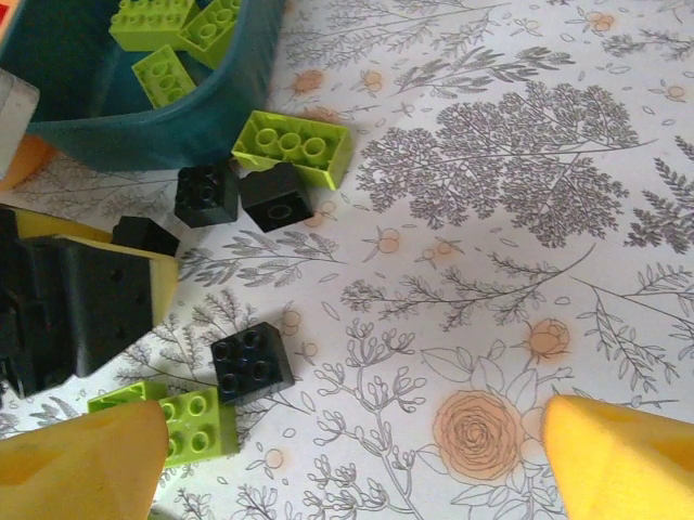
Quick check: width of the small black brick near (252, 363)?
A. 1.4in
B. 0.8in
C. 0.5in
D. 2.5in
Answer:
A
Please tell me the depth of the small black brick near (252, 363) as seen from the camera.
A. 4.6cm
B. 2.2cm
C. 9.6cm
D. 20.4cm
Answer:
D
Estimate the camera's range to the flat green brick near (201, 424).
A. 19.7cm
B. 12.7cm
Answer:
A
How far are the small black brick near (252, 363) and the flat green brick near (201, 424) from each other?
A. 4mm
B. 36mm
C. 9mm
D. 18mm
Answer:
B
